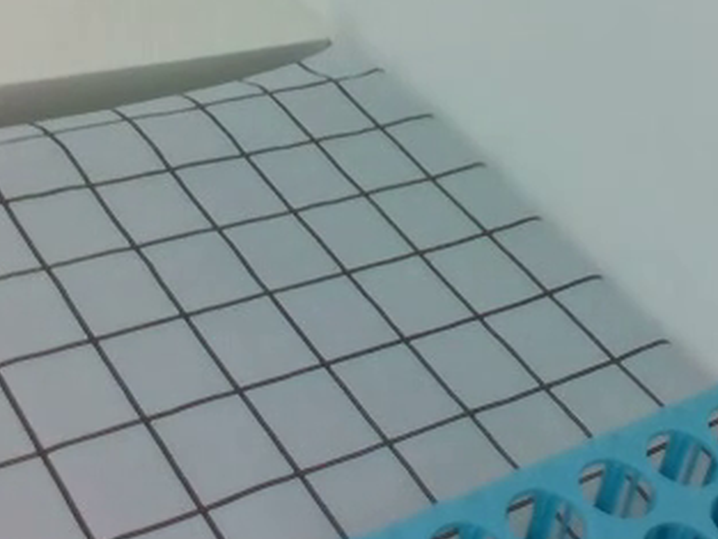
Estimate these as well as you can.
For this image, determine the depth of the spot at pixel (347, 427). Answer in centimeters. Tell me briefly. Approximately 54.3 centimetres.
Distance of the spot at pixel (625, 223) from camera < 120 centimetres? Yes
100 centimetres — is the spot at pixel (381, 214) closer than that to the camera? Yes
